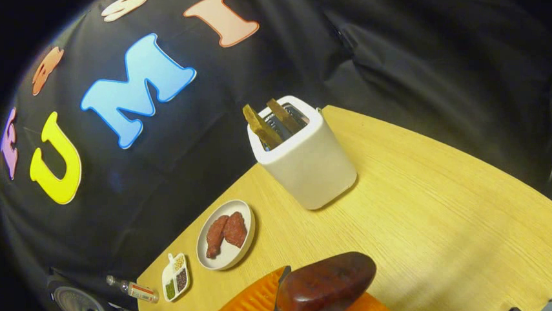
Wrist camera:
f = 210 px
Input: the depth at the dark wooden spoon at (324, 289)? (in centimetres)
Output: 5.4 centimetres
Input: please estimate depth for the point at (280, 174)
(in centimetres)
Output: 31.1 centimetres
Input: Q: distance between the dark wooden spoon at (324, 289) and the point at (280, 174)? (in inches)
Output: 10.2 inches
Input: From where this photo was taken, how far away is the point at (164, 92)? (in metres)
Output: 0.597 metres
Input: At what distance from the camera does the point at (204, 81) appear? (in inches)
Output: 25.3 inches
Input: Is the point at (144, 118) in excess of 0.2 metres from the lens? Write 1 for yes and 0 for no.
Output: 1
